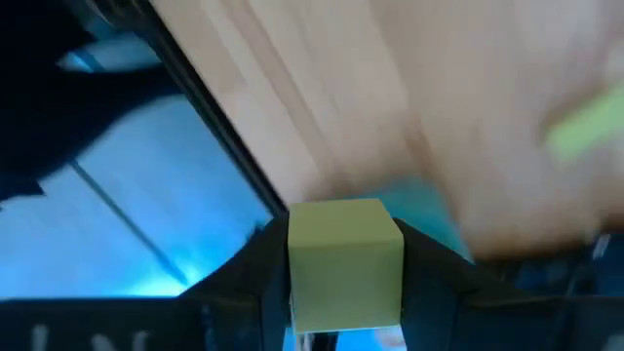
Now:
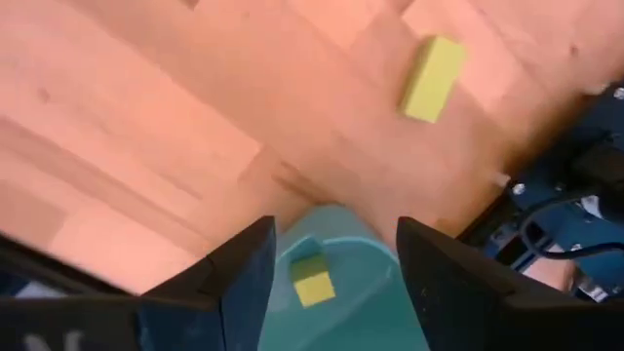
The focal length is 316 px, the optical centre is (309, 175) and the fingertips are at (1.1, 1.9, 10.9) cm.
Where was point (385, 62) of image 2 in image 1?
[557, 95]
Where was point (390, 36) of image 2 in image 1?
[576, 77]
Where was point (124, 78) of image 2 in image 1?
out of view
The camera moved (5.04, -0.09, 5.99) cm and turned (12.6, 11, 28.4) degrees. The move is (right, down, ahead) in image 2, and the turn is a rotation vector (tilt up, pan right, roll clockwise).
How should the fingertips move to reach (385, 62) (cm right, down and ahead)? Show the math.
Same point in image 1: (557, 95)
Lens distortion: small
Corrected for the turn = (557, 95) rotated by (-12.6, -11, -28.4) degrees = (422, 91)
Shift in x = 422 - 385 = 37 px
Pixels from centre = 422 - 309 = 113 px
Depth = (focal length · move right - pixels from centre · move ahead) / shift = (316 · 5.04 - 113 · 5.99) / 37 = (1592.64 - 676.87) / 37 = 915.77 / 37 = 24.8 cm
Right of the camera = (x - centre x) · depth / focal length = (385 - 309) · 24.8 / 316 = 6.0 cm
Down from the camera = (y - centre y) · depth / focal length = (62 - 175) · 24.8 / 316 = -8.9 cm
Offset = (right, down, depth) - fingertips = (6.0, -8.9, 24.8) - (1.1, 1.9, 10.9) = (4.9, -10.8, 13.9) cm
Would closing now pinch that exact spot? no
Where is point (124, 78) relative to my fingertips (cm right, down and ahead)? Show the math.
Same point in image 1: out of view, so can't triangulate
Depth by eye ≈ 22.5 cm
Right of the camera ≈ -13.3 cm
Down from the camera ≈ -7.0 cm
Offset = (right, down, depth) - fingertips = (-13.3, -7.0, 22.5) - (1.1, 1.9, 10.9) = (-14.4, -8.9, 11.6) cm
Would closing now pinch that exact spot? no
